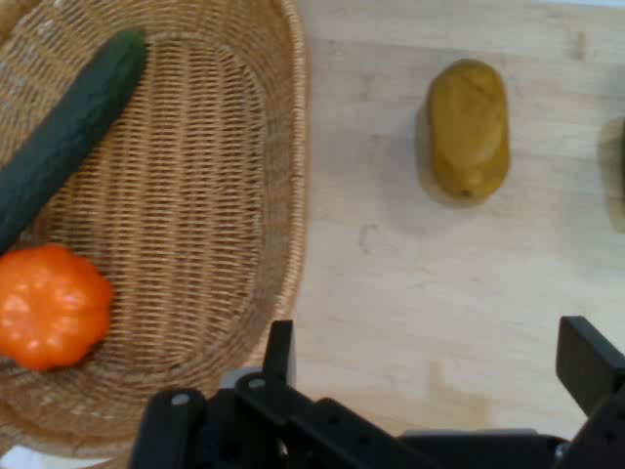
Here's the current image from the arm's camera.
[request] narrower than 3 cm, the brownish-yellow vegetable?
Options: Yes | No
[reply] No
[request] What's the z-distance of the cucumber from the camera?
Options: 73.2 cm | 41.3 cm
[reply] 41.3 cm
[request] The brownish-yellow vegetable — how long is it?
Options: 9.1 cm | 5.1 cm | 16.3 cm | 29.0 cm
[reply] 9.1 cm
